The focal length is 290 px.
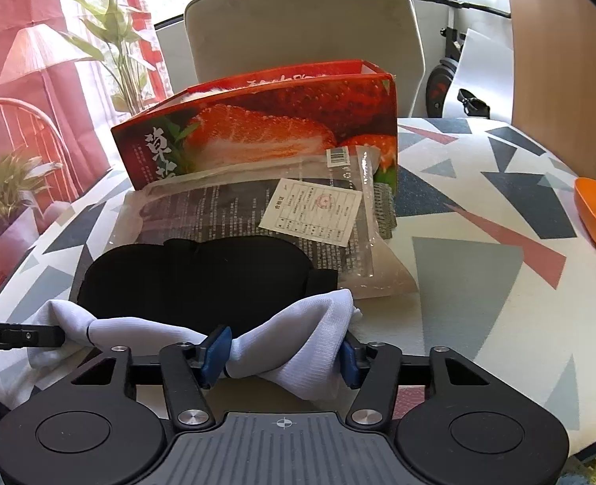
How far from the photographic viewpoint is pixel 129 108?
0.672m

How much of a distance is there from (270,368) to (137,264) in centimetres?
16.3

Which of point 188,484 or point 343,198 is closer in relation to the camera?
point 188,484

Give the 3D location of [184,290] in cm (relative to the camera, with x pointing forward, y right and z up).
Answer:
(20.7, -8.4, -3.5)

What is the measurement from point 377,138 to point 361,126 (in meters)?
0.020

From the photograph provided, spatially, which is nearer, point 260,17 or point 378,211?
point 378,211

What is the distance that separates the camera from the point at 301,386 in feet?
0.385

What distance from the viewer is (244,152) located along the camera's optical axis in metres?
0.280

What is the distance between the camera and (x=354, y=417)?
0.056 meters

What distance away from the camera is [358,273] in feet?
0.649

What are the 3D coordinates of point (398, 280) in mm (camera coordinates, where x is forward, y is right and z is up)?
(193, 69, -25)

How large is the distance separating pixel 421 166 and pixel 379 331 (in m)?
0.256

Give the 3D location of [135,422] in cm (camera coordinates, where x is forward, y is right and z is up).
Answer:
(4.7, -3.4, -3.8)

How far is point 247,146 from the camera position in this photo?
27.6cm

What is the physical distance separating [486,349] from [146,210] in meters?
0.318

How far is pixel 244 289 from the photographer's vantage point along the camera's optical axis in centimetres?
19.6

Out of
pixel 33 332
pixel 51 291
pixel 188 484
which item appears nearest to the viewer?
pixel 188 484

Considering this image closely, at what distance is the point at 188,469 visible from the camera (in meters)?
0.038

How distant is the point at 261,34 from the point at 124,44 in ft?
1.685

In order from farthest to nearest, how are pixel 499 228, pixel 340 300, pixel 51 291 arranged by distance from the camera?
1. pixel 51 291
2. pixel 499 228
3. pixel 340 300

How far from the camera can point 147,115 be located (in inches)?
10.28

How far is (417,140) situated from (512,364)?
38.0 cm

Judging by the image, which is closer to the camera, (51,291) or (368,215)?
(368,215)
